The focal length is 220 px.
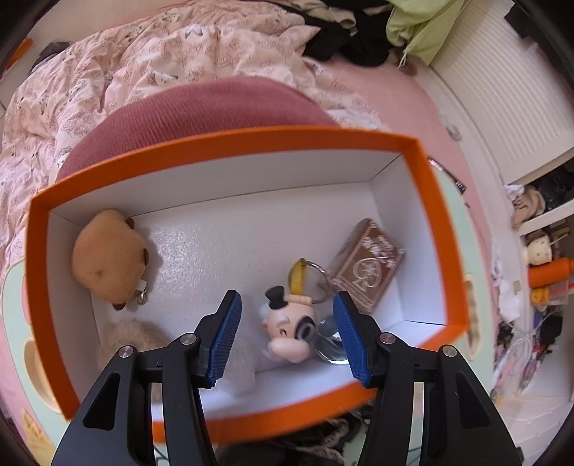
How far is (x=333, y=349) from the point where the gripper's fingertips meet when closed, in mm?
44

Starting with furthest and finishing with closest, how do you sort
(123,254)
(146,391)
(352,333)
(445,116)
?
(445,116)
(123,254)
(352,333)
(146,391)

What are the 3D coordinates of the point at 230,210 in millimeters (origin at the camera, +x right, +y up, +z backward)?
(-39, 24, -154)

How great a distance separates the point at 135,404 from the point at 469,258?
295 millimetres

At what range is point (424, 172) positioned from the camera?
0.395 ft

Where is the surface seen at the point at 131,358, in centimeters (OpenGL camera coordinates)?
(-5.2, -3.9, -5.4)

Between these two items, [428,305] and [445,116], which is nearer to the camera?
[428,305]

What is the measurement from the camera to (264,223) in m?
0.151

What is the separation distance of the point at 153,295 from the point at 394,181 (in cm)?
19.0

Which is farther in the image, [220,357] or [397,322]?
[397,322]

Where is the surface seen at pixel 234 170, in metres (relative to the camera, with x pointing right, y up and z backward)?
(-0.031, 0.045, -0.128)

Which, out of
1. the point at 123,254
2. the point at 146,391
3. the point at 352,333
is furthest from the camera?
the point at 123,254

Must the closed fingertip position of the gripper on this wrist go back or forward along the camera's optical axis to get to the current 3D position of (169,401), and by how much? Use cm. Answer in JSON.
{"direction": "back", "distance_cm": 8.8}

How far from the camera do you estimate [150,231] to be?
0.472ft

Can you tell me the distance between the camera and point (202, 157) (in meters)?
0.111

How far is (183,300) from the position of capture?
13.8cm

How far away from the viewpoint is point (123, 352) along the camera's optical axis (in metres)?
0.057

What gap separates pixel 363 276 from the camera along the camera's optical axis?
0.434ft

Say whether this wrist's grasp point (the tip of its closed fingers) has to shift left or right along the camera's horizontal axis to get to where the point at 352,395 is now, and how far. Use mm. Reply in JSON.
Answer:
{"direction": "right", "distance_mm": 33}

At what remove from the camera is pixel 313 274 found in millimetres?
149

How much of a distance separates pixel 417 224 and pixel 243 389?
0.155 m

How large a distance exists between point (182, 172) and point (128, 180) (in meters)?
0.035

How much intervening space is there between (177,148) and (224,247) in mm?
76

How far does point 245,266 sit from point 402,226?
0.117 meters

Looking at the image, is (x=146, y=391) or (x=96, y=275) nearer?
(x=146, y=391)

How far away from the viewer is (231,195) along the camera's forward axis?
15.5 cm

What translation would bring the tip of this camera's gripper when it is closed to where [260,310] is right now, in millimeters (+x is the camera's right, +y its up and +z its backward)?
(-15, -8, -6)
